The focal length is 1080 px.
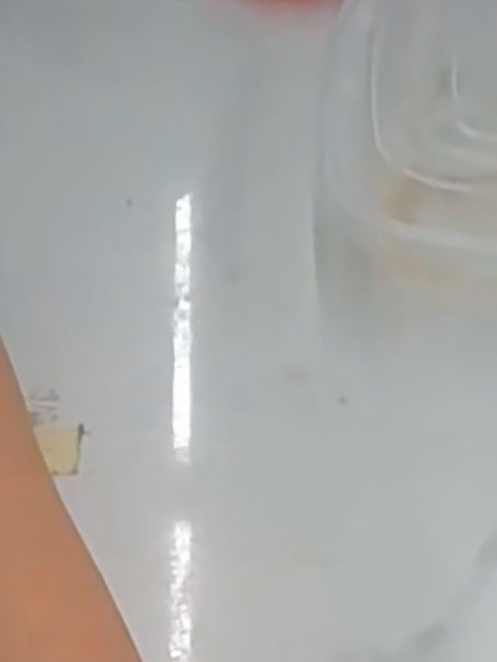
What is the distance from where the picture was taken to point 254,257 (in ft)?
1.113

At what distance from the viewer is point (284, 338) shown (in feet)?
1.047

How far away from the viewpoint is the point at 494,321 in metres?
0.311

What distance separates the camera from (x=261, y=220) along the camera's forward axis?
347 mm

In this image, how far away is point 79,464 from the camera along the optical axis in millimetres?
290

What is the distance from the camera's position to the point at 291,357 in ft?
1.037

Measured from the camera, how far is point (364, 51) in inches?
13.86

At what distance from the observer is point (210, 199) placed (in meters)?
0.362

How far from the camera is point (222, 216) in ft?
1.167
